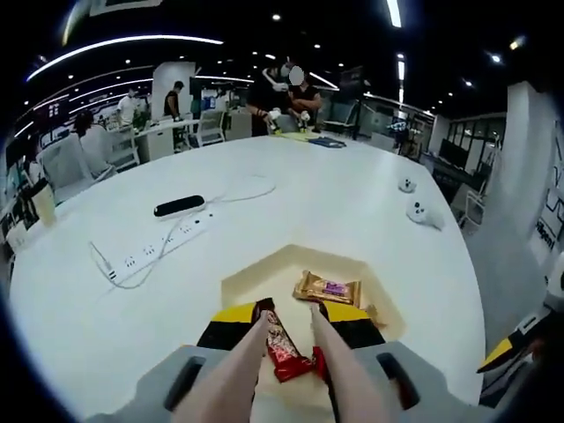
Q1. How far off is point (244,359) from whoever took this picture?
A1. 2.3 inches

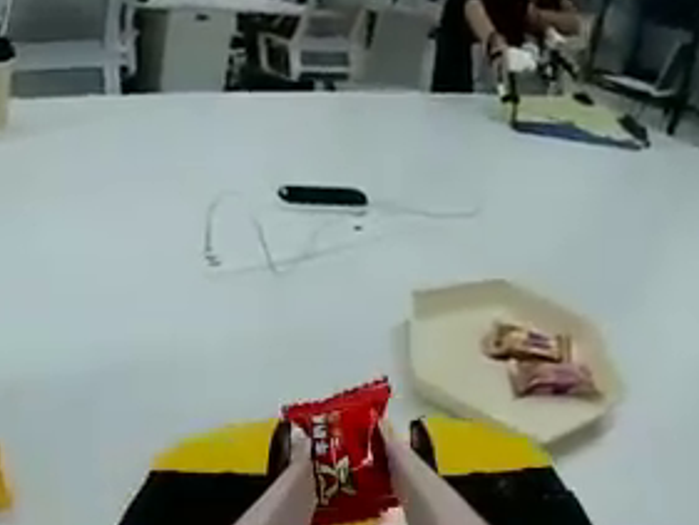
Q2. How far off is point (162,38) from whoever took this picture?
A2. 98.4 inches

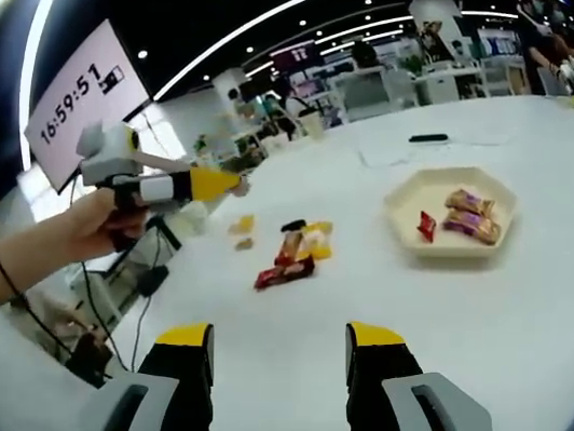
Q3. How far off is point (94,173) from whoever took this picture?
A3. 6.8 inches

